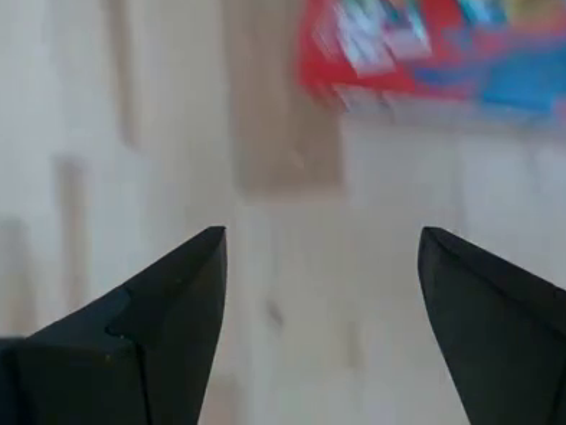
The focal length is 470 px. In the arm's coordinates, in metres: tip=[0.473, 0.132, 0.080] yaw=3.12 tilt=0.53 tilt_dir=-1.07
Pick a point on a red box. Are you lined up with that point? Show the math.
Red box: pixel (524, 9)
Going straight down, the gripper lands at: (361, 234)
Offset right in the image ≈ 0.053 m
Offset up in the image ≈ 0.067 m
Image right, in the arm's axes = (cos(yaw), sin(yaw)) = (cos(3.12), sin(3.12)) = (-1.000, 0.022)
Image up, in the arm's axes = (-sin(yaw), cos(yaw)) = (-0.022, -1.000)
Move = offset right × image right + offset up × image up = 0.053 × (-1.000, 0.022) + 0.067 × (-0.022, -1.000) = (-0.054, -0.066) m
New position = tip + move = (0.473, 0.132) + (-0.054, -0.066) = (0.419, 0.066) m
Distance to move = √((-0.054)² + (-0.066)²) = 0.085 m
Lined up (within 0.02 m)? 0.085 ≥ 0.02, so no
